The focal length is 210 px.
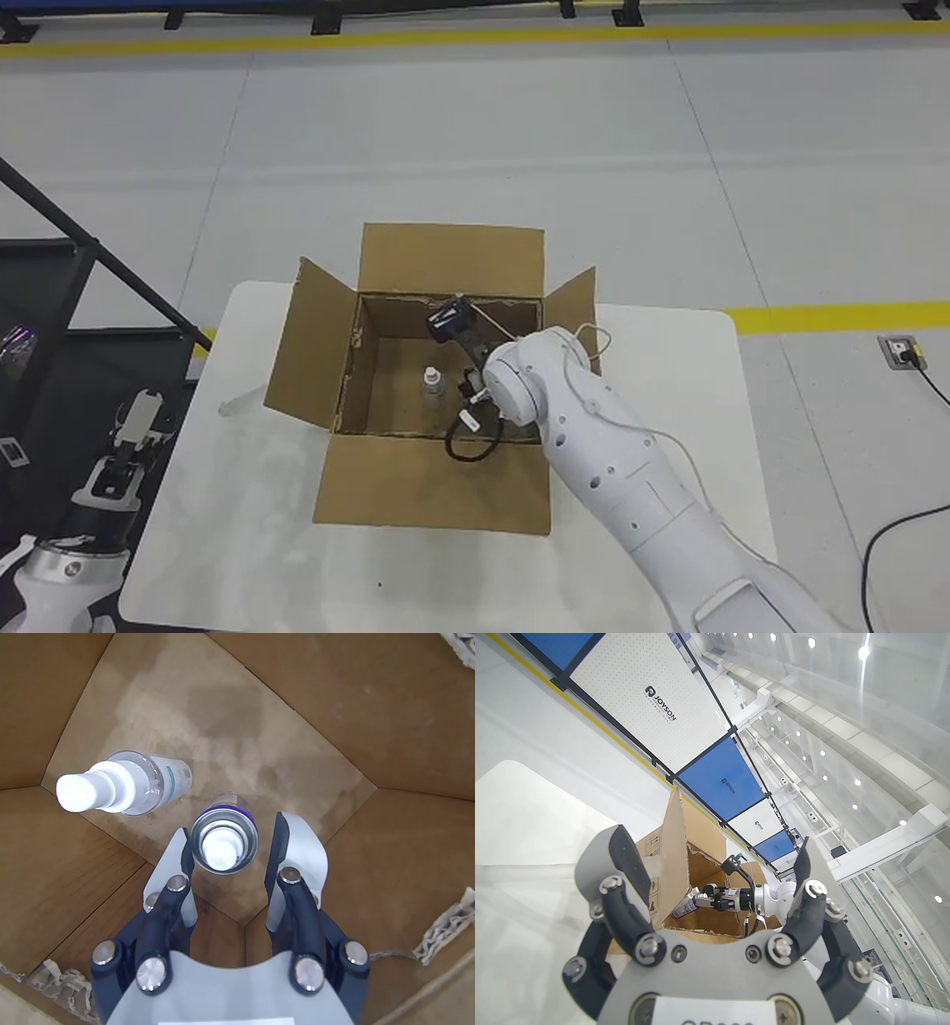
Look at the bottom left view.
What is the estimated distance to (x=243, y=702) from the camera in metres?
0.190

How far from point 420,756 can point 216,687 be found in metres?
0.171

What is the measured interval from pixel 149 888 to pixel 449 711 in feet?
0.459

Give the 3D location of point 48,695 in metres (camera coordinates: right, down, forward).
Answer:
(-0.156, -0.109, 0.160)

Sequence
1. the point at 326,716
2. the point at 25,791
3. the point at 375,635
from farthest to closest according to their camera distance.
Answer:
1. the point at 25,791
2. the point at 326,716
3. the point at 375,635

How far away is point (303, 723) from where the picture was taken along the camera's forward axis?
0.190 meters

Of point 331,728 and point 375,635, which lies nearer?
point 375,635

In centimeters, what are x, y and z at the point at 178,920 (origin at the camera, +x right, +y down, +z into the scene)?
(-2.2, 3.5, 8.1)

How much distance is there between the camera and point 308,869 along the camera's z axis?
0.086m

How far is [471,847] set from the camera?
0.104m

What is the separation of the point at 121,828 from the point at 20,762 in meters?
0.106

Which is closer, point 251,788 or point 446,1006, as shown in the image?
point 446,1006

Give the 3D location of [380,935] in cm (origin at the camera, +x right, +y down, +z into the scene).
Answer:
(8.5, 6.4, 12.3)

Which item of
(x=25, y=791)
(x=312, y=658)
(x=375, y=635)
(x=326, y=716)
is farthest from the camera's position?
(x=25, y=791)

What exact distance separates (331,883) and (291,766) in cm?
11.6

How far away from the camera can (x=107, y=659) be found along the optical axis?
0.590ft

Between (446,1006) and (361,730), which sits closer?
(446,1006)

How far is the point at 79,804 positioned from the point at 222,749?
14.5 cm

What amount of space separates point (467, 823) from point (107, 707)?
298mm

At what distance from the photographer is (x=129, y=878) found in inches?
8.29

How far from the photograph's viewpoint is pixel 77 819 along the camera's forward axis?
0.224 m

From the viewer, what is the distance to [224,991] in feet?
0.186

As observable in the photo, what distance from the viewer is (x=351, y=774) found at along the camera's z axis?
0.204 metres
